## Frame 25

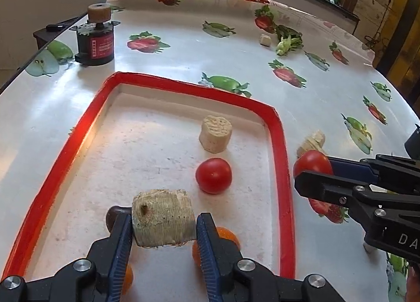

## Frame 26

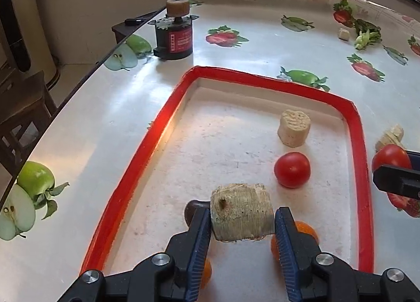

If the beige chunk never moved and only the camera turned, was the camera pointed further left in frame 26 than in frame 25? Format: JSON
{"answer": "yes"}
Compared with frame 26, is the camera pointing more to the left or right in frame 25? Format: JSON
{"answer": "right"}
